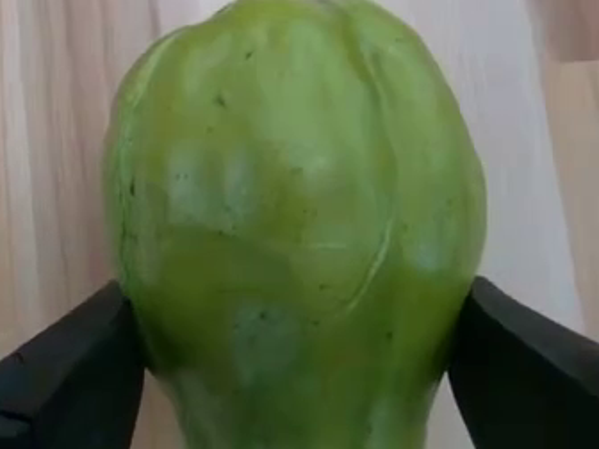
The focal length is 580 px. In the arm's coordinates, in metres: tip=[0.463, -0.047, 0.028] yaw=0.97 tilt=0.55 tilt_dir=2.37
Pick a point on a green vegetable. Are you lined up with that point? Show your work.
Green vegetable: pixel (295, 221)
Where the gripper would land: (295, 309)
Offset right in the picture ~ -0.007 m
Offset up in the picture ~ 0.011 m
Picture right, in the arm's axes = (cos(yaw), sin(yaw)) = (cos(0.97), sin(0.97)) = (0.565, 0.825)
Picture up, in the arm's axes = (-sin(yaw), cos(yaw)) = (-0.825, 0.565)
Move = offset right * picture right + offset up * picture up = -0.007 * (0.565, 0.825) + 0.011 * (-0.825, 0.565) = (-0.013, 0.000) m
Goal = tip + move = (0.463, -0.047) + (-0.013, 0.000) = (0.450, -0.047) m
Distance to move = sqrt((-0.013)**2 + 0.000**2) = 0.013 m
Lined up (within 0.02 m)? 0.013 < 0.02, so yes
